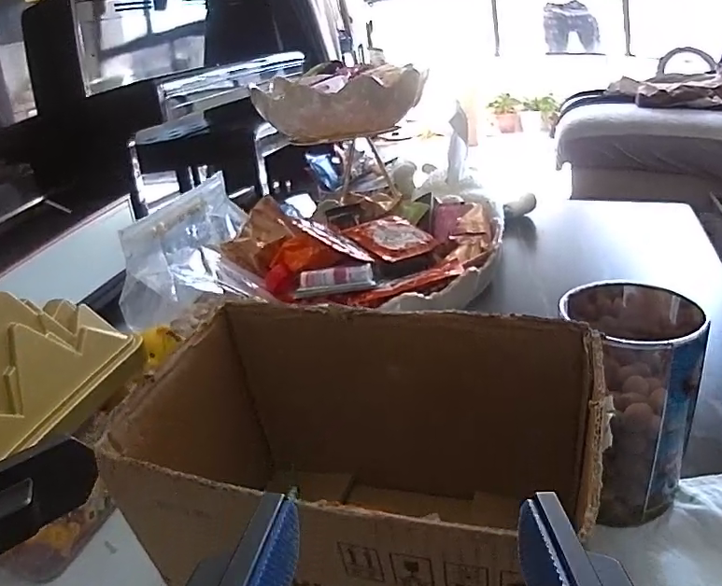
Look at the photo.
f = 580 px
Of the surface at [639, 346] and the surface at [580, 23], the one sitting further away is the surface at [580, 23].
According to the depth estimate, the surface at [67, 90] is 63 in from the camera.
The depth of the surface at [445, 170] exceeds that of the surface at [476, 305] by 5 in.
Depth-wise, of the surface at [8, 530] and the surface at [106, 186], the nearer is the surface at [8, 530].
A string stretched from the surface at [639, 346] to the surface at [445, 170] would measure 21 in.
